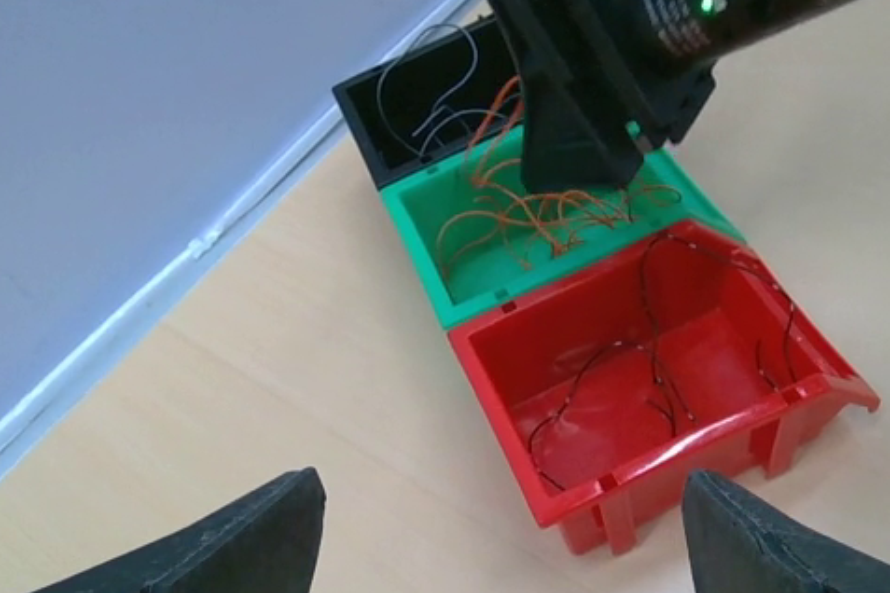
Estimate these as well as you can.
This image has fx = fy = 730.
the black bin near <426, 71> offset left or right of the gripper (centimetres; count left as positive) = 6
the red plastic bin near <605, 426> fingertip range (centimetres) = 27
forward gap from fingertips along the gripper's axis to the black bin near <426, 71> (centimetres) = 42
